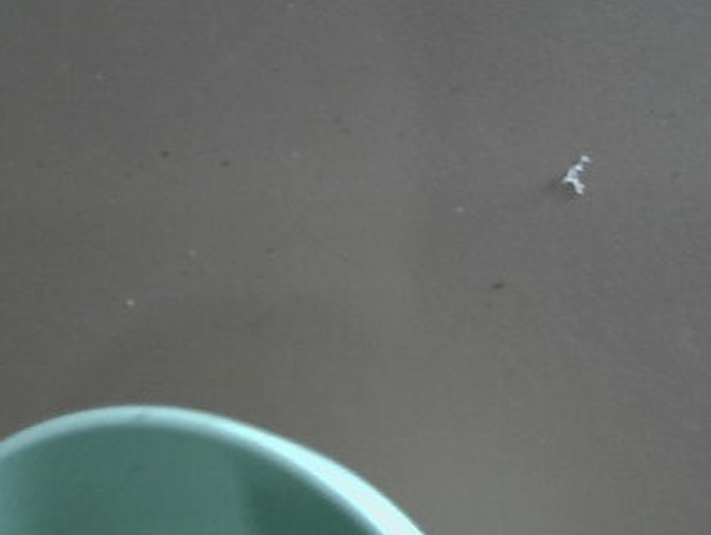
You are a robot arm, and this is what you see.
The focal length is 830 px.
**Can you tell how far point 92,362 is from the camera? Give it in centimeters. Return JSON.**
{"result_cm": 22.3}

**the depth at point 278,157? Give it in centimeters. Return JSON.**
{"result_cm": 21.3}

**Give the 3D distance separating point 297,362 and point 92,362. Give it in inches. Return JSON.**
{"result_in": 2.2}

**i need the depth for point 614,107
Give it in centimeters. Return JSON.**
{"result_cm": 18.9}

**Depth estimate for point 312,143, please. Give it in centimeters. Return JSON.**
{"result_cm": 21.1}

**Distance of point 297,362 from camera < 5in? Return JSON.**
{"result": false}

